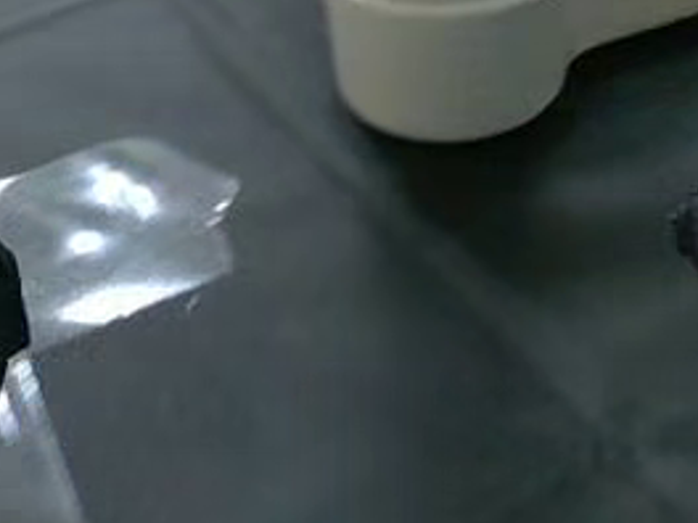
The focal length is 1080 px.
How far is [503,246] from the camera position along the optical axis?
0.22 meters

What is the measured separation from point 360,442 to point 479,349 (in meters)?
0.03

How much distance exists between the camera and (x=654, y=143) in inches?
9.35

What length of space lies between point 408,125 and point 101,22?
0.365 ft

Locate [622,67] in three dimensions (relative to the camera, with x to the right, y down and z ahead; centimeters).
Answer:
(6.5, -4.7, 25.8)

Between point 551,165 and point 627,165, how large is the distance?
0.02m

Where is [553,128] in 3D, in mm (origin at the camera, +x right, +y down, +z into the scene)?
(46, -30, 245)

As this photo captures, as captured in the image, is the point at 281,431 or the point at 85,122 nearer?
the point at 281,431

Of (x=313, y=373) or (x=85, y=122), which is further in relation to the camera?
(x=85, y=122)

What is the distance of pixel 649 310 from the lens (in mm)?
205

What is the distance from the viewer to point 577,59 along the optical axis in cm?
26.3

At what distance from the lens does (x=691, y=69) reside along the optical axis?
0.26 metres

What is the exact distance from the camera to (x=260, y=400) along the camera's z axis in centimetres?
19.9

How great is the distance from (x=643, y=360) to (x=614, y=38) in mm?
94

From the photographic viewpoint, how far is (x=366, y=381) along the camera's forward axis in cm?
19.9

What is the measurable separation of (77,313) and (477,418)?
8.3 centimetres

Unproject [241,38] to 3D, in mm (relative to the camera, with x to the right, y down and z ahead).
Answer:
(-29, -60, 287)

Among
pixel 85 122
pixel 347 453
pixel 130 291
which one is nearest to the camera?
pixel 347 453

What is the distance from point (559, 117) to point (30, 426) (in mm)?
133

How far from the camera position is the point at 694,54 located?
0.26 meters

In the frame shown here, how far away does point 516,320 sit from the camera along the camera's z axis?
20.6cm

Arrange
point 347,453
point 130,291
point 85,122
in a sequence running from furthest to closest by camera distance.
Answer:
point 85,122
point 130,291
point 347,453

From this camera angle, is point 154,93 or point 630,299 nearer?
point 630,299
